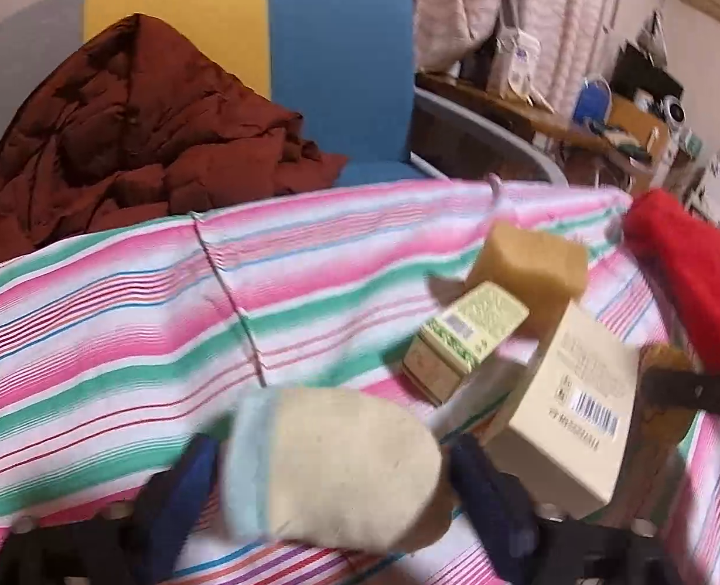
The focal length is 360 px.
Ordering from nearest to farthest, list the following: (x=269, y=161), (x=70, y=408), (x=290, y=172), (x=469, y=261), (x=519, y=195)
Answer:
1. (x=70, y=408)
2. (x=469, y=261)
3. (x=519, y=195)
4. (x=269, y=161)
5. (x=290, y=172)

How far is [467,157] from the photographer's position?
0.846 m

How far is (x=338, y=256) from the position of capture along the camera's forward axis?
236mm

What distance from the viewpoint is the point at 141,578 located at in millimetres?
44

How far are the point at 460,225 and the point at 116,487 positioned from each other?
0.298 meters

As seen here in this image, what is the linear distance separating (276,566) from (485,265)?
0.603 feet

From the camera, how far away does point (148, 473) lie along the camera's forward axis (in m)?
0.117

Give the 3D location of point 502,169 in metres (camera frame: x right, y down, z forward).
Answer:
(0.317, -0.280, 0.725)

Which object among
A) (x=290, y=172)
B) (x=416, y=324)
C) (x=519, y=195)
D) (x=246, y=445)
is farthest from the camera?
(x=290, y=172)

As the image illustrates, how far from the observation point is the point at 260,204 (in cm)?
27.3

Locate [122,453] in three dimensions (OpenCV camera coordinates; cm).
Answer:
(-10.3, 6.7, 11.9)

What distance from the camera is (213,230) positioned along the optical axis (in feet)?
0.783

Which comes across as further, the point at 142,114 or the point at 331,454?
the point at 142,114

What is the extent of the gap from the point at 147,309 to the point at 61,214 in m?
0.395

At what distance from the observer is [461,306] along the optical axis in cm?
17.3

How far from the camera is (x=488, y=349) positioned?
0.156 m

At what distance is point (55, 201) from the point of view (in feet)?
1.543

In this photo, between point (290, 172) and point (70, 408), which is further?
point (290, 172)

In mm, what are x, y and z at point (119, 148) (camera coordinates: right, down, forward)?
(-408, -270, 491)

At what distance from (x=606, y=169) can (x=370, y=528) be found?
6.297 ft

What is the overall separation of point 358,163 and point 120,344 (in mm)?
767

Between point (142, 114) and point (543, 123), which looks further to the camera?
point (543, 123)

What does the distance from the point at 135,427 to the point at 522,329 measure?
0.727ft
